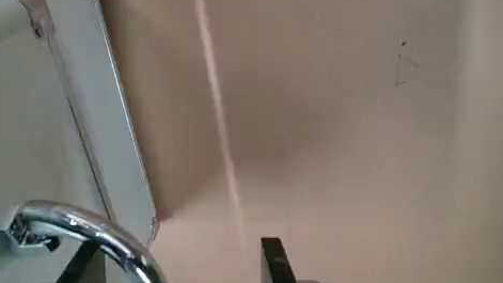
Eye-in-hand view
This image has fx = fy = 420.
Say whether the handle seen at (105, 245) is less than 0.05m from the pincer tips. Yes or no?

Yes.

